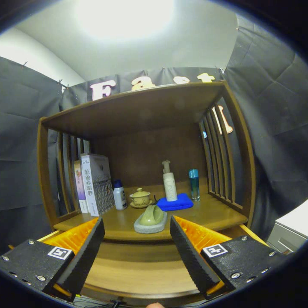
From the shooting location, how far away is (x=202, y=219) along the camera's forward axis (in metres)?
0.327

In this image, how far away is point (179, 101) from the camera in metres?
0.393

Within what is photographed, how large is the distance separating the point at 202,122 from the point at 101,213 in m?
0.614

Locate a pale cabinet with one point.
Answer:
(289, 237)

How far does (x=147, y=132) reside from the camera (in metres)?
0.661

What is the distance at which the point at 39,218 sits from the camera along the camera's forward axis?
2.047ft

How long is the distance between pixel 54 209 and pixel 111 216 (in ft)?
0.660

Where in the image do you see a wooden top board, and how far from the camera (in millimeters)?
(135, 109), 408 millimeters

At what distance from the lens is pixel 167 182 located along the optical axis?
0.540 m

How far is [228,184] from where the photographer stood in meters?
0.411

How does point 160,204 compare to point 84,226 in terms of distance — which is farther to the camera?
point 160,204

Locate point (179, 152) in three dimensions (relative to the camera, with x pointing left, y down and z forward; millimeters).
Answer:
(-118, -8, 642)

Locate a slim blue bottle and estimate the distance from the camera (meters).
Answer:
[194,184], 0.522 meters

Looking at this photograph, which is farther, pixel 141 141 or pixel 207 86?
pixel 141 141

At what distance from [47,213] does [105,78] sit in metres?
1.598

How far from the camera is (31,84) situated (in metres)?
0.736

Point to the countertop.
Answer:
(214, 212)

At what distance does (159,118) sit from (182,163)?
0.259m

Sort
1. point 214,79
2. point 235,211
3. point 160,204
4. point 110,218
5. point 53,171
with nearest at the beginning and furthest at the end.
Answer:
point 235,211
point 110,218
point 160,204
point 53,171
point 214,79

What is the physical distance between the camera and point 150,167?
639mm

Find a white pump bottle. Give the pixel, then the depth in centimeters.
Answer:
[169, 183], 53.8 centimeters

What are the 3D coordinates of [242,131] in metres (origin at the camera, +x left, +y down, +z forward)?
(-0.214, -0.062, 0.281)

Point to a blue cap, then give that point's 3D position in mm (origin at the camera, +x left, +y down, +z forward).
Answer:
(118,184), at (135, 134, 512)
